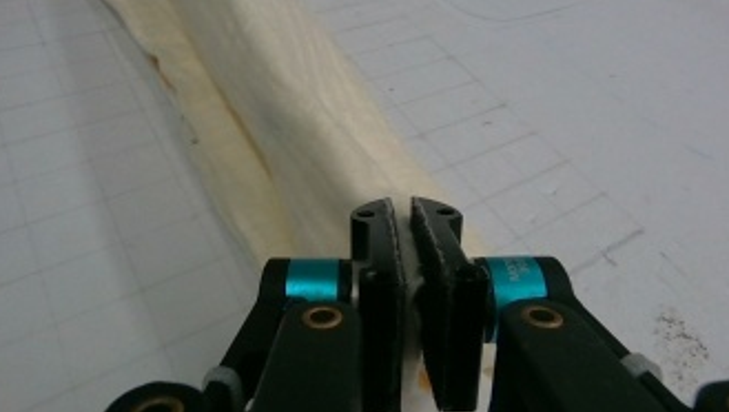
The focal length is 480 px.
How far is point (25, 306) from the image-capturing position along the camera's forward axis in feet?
0.428

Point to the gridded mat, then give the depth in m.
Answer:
(16,180), 0.157 m

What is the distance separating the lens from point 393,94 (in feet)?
0.703

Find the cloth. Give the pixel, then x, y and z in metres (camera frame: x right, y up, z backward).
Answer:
(260, 100), at (-0.032, 0.032, -0.146)

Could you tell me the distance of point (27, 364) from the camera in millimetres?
121

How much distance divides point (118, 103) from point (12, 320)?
0.094m

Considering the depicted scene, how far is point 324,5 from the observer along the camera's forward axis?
0.255m

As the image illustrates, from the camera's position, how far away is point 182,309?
13.7cm

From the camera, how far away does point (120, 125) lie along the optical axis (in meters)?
0.180

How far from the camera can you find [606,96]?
237 millimetres

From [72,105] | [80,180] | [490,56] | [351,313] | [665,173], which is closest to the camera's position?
[351,313]

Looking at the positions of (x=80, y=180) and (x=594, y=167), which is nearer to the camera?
(x=80, y=180)

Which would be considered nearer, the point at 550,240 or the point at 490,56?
the point at 550,240

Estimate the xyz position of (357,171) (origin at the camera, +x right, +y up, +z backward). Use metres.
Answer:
(-0.002, 0.008, -0.112)

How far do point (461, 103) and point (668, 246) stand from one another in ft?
0.326

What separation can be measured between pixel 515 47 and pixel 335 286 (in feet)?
0.704

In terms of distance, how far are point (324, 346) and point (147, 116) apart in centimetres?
15.6

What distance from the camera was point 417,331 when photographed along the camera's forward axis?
8.8cm

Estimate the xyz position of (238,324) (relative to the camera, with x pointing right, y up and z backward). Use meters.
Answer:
(-0.036, -0.034, -0.136)
